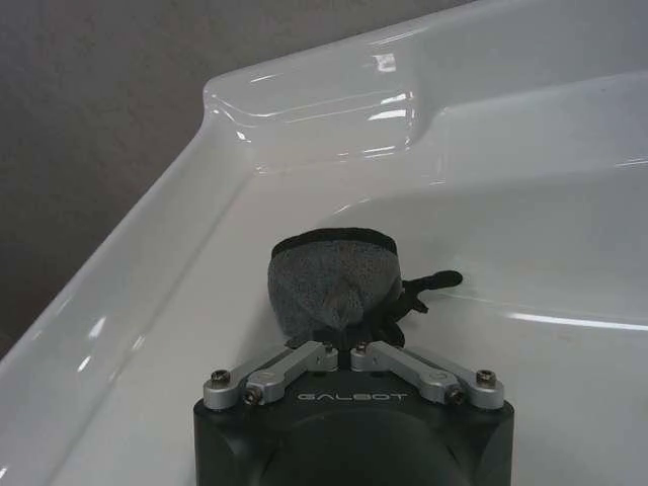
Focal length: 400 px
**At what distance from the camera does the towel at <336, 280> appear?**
Approximately 8.3 in

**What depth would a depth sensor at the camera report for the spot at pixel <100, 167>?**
Approximately 21.7 in

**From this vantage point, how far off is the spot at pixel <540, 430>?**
Approximately 9.5 in

